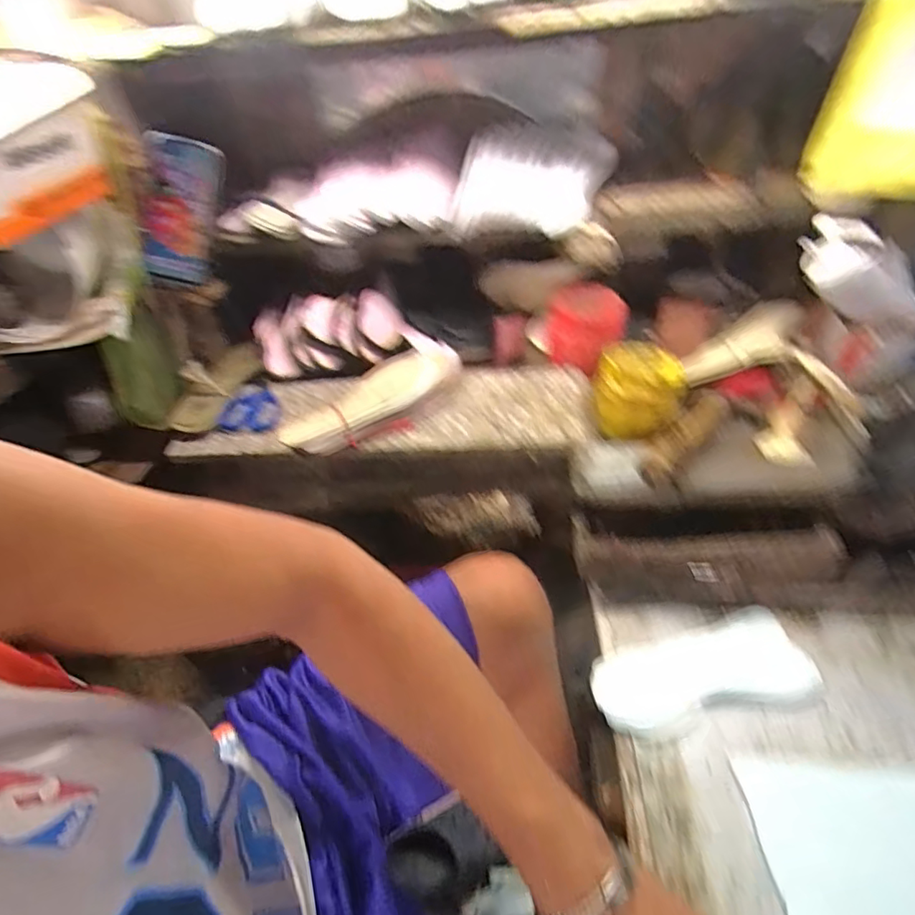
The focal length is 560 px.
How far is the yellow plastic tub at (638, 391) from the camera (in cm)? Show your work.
Opposite edges: (638, 340), (638, 440)
Real size ≈ 12.5 cm
Size in the image = 440 − 340 = 100 px
Distance from the camera = focal length × real size / size in the image = 560 × 12.5 / 100 = 70.0 cm
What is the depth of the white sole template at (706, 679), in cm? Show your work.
Opposite edges: (596, 706), (804, 650)
Real size ≈ 24.6 cm
Size in the image = √((804 − 596)² + (706 − 650)²) = 215 px
Distance from the camera = focal length × real size / size in the image = 560 × 24.6 / 215 = 64.1 cm
